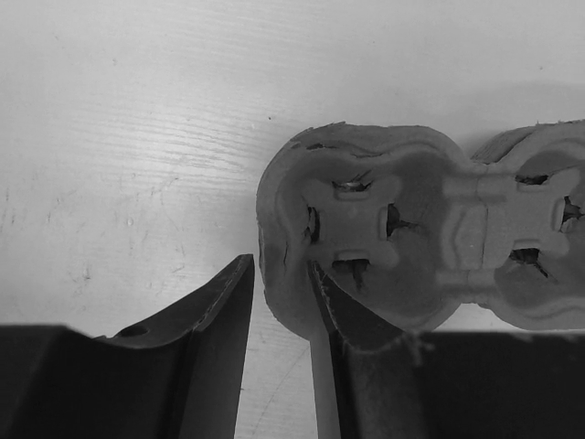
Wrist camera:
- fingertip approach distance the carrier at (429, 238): 3.4 cm
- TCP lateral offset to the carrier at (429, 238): right by 7.8 cm
